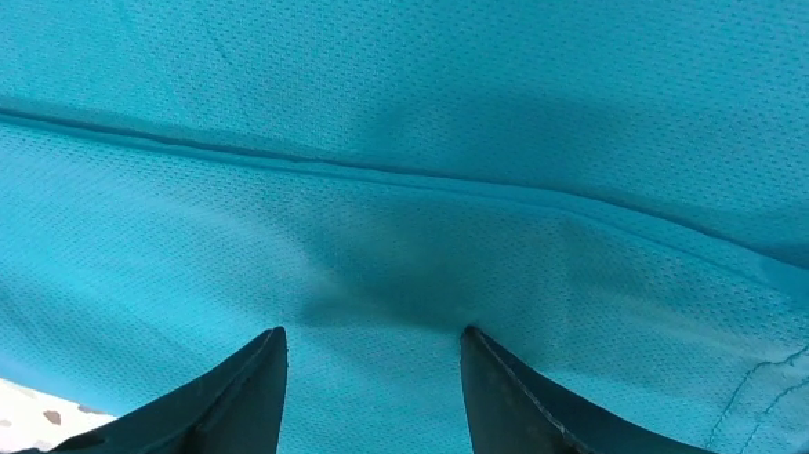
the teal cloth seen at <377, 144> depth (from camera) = 123 mm
